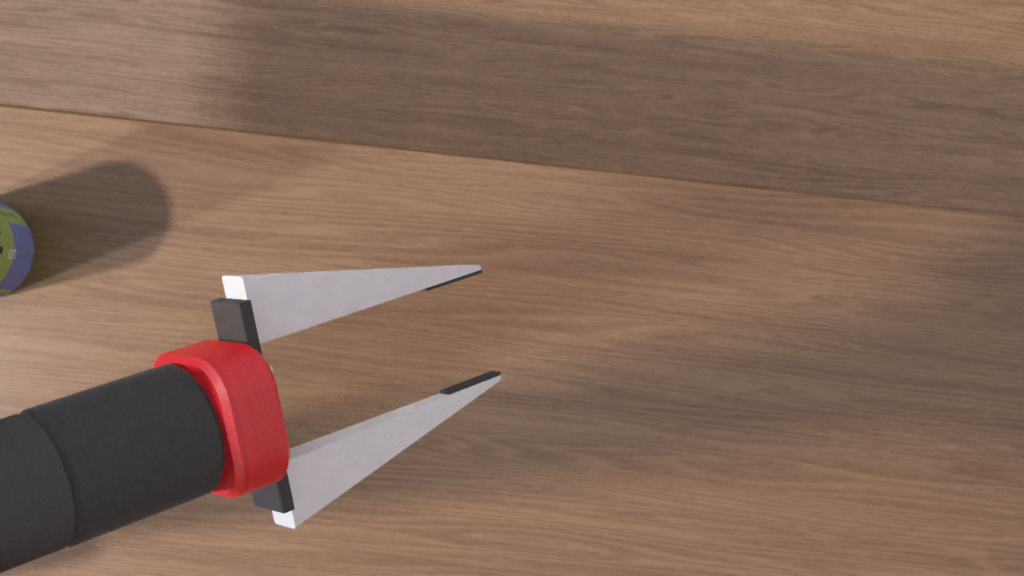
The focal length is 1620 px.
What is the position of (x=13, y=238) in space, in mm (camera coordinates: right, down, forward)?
(-319, -31, 1036)

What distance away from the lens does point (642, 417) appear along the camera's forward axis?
1082mm

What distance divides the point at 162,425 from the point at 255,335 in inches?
2.28

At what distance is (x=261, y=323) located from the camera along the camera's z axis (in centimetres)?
64.3

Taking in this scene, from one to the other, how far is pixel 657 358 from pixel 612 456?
7.2 cm

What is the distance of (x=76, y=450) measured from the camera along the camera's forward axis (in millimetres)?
577

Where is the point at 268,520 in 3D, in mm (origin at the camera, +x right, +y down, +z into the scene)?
(-162, 155, 1081)

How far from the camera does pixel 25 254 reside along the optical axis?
106.1cm

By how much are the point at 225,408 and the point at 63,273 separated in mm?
514

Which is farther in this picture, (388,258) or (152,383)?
(388,258)

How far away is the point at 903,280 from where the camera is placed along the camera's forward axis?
108.4 centimetres

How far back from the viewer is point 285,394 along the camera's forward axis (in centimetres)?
108.2

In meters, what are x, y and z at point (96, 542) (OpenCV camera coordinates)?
(-0.277, 0.169, 1.080)

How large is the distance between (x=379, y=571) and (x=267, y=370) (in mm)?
485

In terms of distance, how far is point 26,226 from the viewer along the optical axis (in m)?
1.074

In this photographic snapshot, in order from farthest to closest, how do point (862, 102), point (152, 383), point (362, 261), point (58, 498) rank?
point (862, 102), point (362, 261), point (152, 383), point (58, 498)

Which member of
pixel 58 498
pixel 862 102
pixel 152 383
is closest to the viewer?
pixel 58 498

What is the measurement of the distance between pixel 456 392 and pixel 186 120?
116.5 centimetres

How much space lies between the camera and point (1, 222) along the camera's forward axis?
102.1 cm

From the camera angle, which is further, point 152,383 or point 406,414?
point 406,414

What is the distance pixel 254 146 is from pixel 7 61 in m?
0.832

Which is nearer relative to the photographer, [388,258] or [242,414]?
[242,414]

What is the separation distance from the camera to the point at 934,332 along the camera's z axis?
3.555 feet
